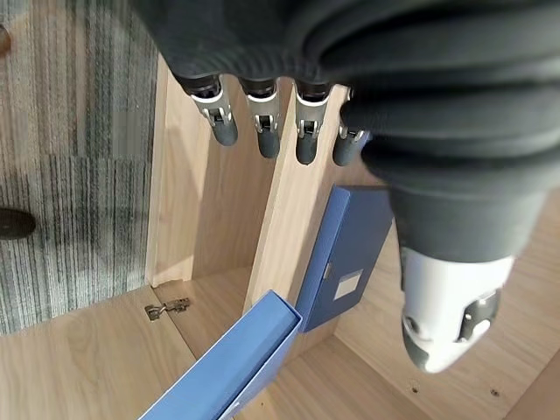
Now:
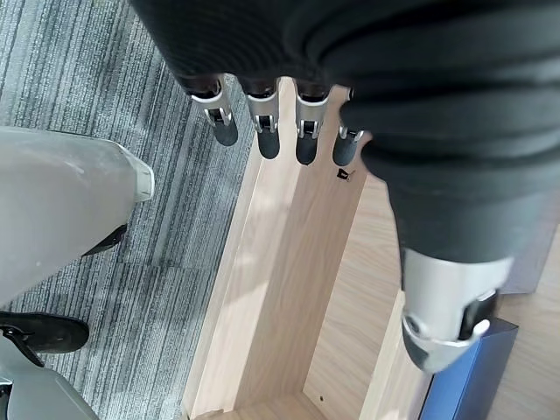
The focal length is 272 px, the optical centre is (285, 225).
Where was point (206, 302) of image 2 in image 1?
[147, 192]
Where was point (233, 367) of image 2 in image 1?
[184, 247]
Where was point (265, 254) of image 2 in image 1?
[196, 142]
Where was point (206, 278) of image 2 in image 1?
[142, 169]
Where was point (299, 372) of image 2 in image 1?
[249, 250]
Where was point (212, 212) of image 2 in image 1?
[130, 98]
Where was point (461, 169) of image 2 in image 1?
on the gripper
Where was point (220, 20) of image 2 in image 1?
on the gripper
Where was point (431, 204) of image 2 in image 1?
on the gripper
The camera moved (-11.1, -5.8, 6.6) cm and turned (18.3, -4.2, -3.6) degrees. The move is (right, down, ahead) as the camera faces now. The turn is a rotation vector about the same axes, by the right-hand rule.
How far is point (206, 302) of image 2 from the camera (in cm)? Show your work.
In image 1: (147, 192)
Lens distortion: small
Corrected for the turn = (147, 192) rotated by (-18.3, 4.2, 3.6) degrees = (170, 272)
Parallax in x = 170 - 206 = -36 px
Pixels from centre = 170 - 285 = -115 px
Depth = (focal length * move right - pixels from centre * move ahead) / parallax = (272 * (-11.1) - (-115) * 6.6) / (-36) = (-3019.2 - (-759)) / (-36) = -2260.2 / (-36) = 62.8 cm
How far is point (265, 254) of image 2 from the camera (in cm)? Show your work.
In image 1: (196, 142)
Lens distortion: small
Corrected for the turn = (196, 142) rotated by (-18.3, 4.2, 3.6) degrees = (224, 228)
Parallax in x = 224 - 265 = -41 px
Pixels from centre = 224 - 285 = -61 px
Depth = (focal length * move right - pixels from centre * move ahead) / parallax = (272 * (-11.1) - (-61) * 6.6) / (-41) = (-3019.2 - (-402.6)) / (-41) = -2616.6 / (-41) = 63.8 cm
